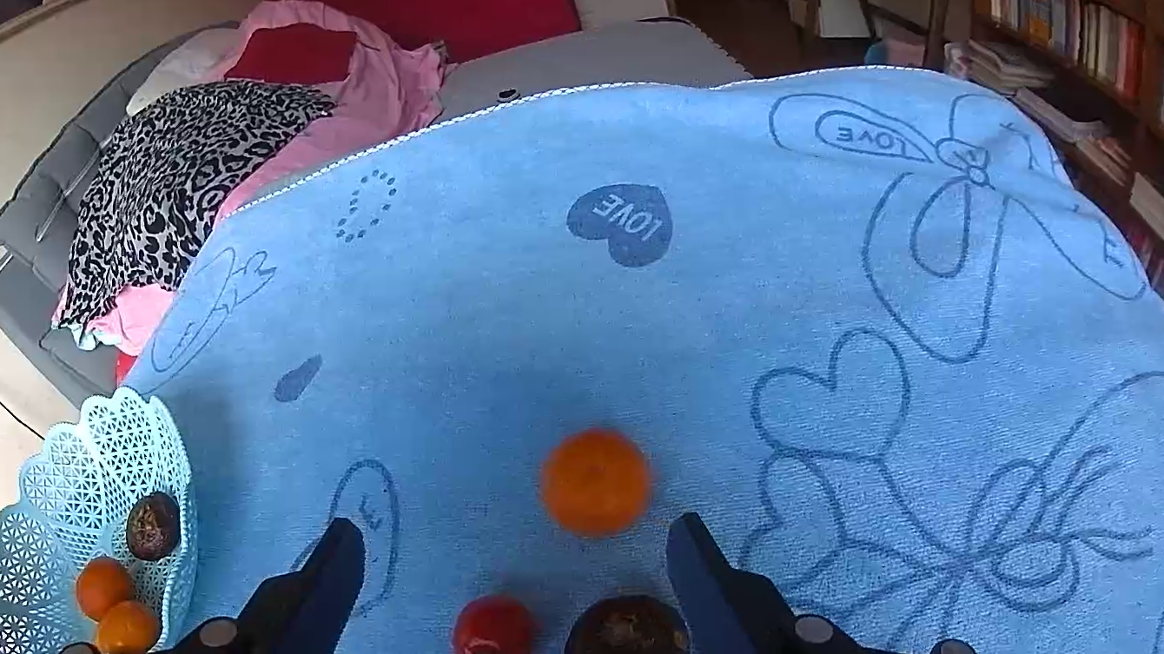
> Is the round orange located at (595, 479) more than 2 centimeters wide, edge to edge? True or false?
True.
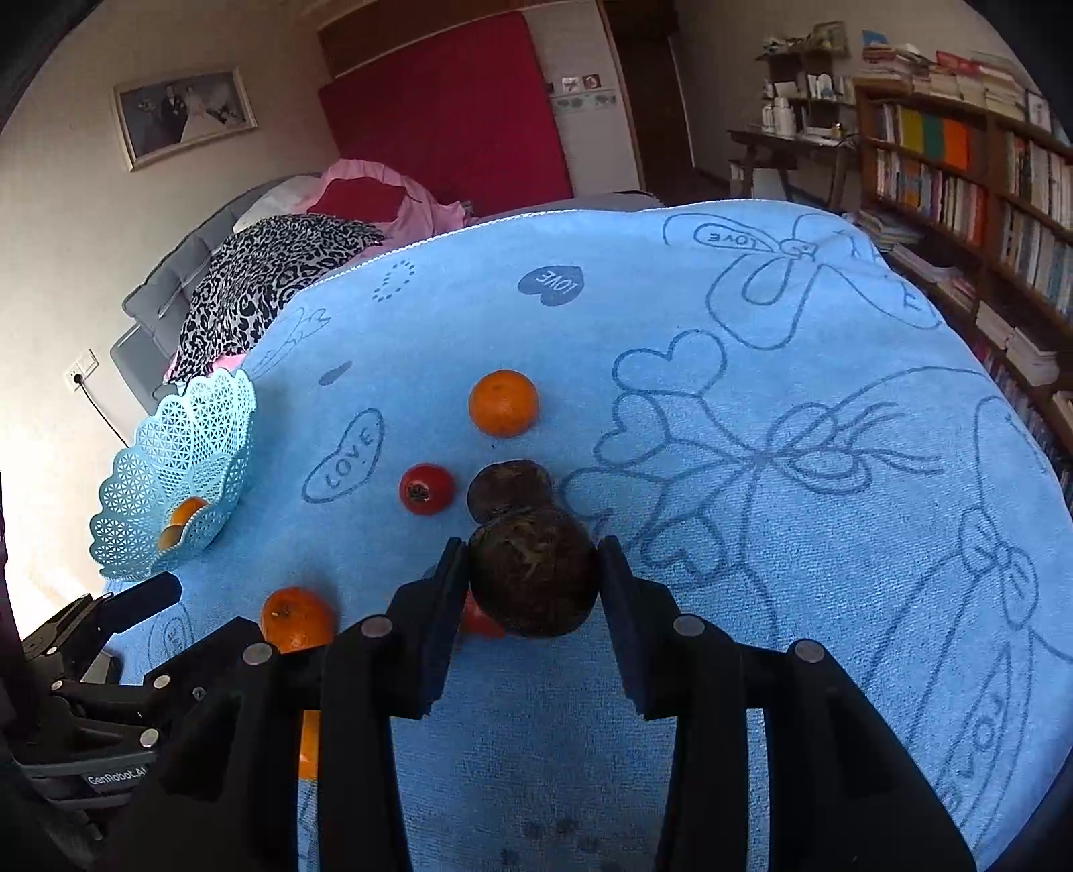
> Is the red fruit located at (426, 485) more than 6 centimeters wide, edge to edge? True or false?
False.
